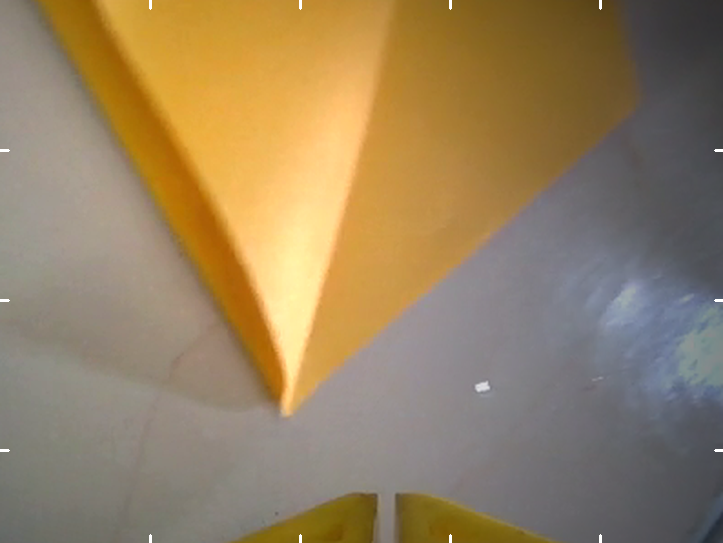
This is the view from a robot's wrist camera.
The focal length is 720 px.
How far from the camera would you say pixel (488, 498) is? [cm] ~14.6 centimeters
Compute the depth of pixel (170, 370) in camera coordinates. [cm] ~9.8 centimeters
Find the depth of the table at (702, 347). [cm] ~18.8 centimeters
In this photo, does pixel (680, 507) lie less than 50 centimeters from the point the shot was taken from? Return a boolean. true
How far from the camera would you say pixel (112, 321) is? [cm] ~9.2 centimeters
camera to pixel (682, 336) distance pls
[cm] ~18.0 centimeters
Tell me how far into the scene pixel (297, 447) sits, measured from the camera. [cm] ~11.4 centimeters
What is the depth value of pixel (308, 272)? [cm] ~10.8 centimeters
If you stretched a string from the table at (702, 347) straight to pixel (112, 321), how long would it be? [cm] ~15.6 centimeters
